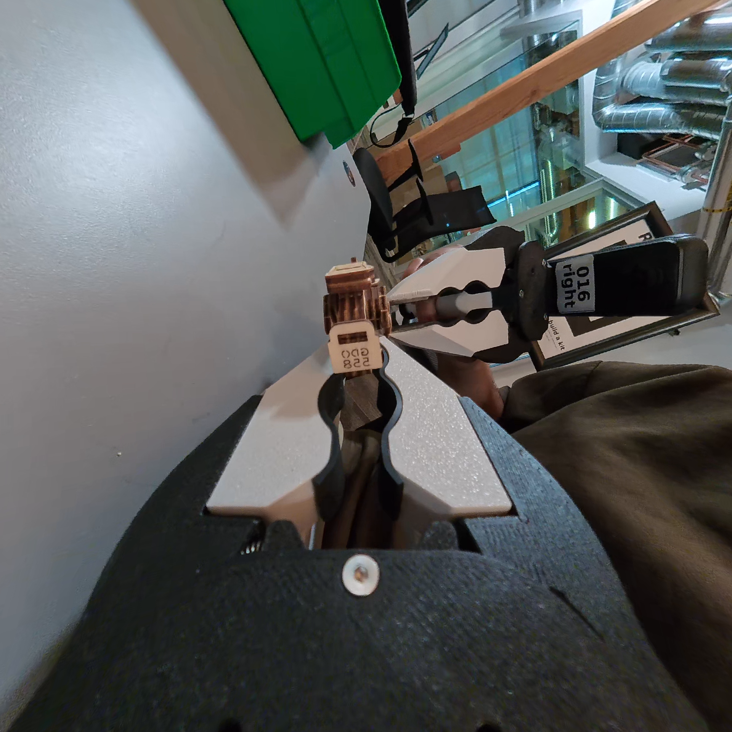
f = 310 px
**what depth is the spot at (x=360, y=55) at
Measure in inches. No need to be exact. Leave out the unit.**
9

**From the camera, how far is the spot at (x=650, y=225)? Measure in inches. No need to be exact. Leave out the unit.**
23

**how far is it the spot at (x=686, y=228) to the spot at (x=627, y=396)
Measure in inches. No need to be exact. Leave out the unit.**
129

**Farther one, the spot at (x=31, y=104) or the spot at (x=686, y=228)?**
spot at (x=686, y=228)

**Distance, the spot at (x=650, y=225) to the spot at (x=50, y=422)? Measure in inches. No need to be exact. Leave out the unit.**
34

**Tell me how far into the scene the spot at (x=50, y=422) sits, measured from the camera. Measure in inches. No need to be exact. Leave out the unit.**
3

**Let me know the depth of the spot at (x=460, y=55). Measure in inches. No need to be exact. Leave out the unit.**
183

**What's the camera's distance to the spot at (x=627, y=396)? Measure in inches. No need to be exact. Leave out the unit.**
11

